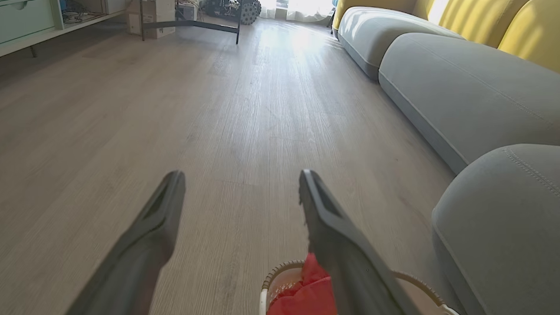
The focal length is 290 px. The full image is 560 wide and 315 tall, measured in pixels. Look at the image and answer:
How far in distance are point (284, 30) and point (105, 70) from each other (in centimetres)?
207.2

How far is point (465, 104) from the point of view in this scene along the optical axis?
102.2cm

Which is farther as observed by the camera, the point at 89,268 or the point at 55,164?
the point at 55,164

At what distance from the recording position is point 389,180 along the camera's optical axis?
102.4cm

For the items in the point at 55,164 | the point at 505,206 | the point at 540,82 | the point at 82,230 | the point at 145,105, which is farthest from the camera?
the point at 145,105

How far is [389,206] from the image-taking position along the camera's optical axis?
0.905m

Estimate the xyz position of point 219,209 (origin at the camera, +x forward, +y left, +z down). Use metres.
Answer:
(0.764, 0.162, 0.138)

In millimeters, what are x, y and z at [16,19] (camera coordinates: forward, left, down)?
(1079, 1132, -594)

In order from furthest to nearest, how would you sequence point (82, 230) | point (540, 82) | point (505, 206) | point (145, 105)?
1. point (145, 105)
2. point (540, 82)
3. point (82, 230)
4. point (505, 206)

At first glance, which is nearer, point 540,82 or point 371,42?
point 540,82

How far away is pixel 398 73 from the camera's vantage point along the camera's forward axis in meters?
1.499

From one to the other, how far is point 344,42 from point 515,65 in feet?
5.046

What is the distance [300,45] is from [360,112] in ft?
4.352

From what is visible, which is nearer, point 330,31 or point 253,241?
point 253,241

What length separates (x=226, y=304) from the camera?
1.843 feet

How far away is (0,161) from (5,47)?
0.643m

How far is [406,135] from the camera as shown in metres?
1.338

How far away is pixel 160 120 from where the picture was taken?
1107 mm

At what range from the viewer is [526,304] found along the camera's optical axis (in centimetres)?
46.3

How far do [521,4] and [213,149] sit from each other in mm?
1862

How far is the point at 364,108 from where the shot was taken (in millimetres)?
1526

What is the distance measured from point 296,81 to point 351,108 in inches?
15.88

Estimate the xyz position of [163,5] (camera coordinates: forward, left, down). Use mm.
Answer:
(2033, 870, -1139)
